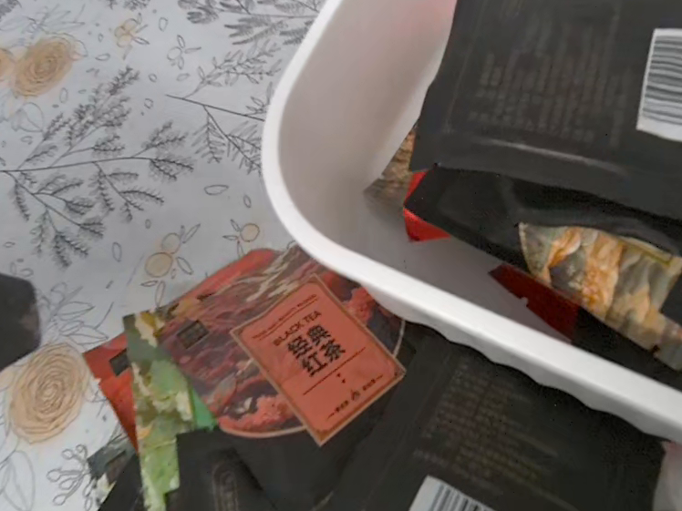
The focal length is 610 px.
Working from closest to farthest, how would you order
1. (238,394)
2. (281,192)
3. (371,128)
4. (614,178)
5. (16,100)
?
1. (614,178)
2. (281,192)
3. (238,394)
4. (371,128)
5. (16,100)

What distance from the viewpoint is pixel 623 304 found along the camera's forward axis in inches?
6.30

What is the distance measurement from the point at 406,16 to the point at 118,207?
15.2cm

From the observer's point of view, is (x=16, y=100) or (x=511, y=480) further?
(x=16, y=100)

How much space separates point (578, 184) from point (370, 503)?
96 mm

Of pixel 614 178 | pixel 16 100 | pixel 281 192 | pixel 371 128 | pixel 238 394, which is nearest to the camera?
pixel 614 178

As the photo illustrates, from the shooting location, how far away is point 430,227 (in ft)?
0.667

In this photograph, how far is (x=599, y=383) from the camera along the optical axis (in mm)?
129

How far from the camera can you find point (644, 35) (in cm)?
17.4

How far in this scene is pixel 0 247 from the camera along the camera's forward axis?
300 mm

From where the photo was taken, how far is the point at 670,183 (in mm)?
153

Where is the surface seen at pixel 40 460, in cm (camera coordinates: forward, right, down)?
(24.2, -11.8, 7.6)

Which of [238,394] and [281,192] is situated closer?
[281,192]

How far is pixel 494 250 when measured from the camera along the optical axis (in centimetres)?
18.2

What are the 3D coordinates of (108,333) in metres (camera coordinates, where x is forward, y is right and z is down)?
(0.258, -0.096, 0.031)

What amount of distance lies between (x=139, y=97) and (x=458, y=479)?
23.8 centimetres

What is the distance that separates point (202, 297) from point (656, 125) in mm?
158

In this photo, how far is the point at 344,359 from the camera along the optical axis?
0.204 m

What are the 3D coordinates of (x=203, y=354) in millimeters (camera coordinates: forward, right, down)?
(206, -46, 32)

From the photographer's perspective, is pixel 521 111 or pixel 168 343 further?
pixel 168 343

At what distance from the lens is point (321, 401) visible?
0.640 feet

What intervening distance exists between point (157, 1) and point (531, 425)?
0.942 feet

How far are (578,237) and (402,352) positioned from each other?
0.069 m
